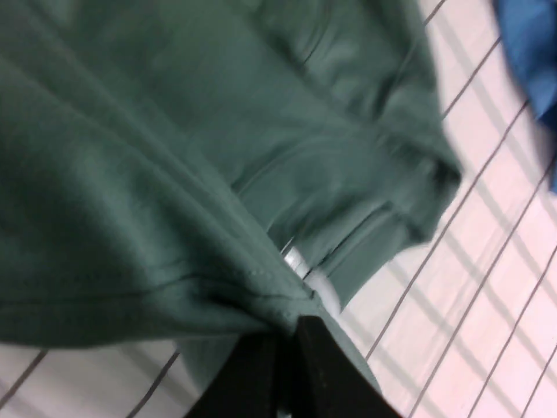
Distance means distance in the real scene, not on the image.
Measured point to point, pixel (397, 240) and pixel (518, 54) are 0.17 m apart.
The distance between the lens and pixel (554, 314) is 0.43 m.
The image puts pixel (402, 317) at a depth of 0.34 m.
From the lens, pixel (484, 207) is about 0.38 m away.
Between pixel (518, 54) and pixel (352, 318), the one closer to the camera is pixel (352, 318).
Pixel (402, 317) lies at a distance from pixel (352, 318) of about 0.04 m.
